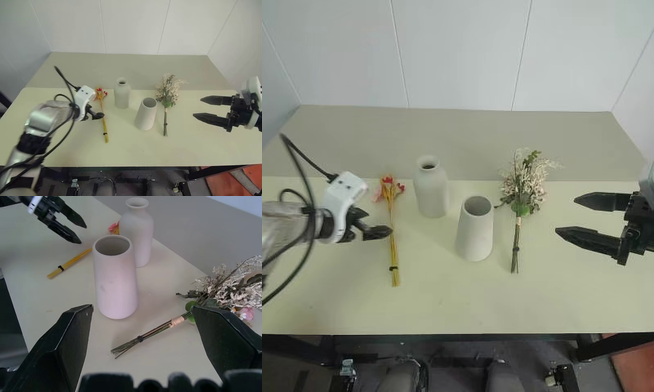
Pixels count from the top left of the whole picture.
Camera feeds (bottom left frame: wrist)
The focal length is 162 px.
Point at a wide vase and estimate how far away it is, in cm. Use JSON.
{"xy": [115, 277], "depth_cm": 23.5}
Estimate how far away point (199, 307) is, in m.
0.10
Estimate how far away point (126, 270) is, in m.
0.23
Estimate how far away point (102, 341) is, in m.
0.28
